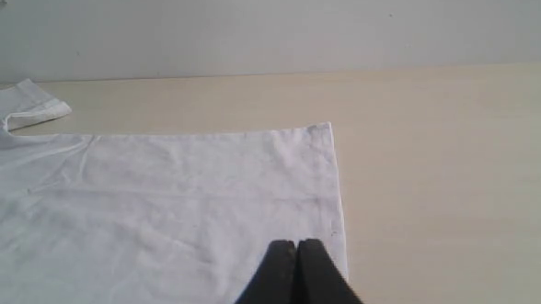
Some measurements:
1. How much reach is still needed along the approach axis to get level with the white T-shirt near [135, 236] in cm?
It's 24.7 centimeters.
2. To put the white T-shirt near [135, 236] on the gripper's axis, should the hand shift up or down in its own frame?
Shift down.
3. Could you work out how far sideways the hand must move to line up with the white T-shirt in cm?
Approximately 13.6 centimeters left.
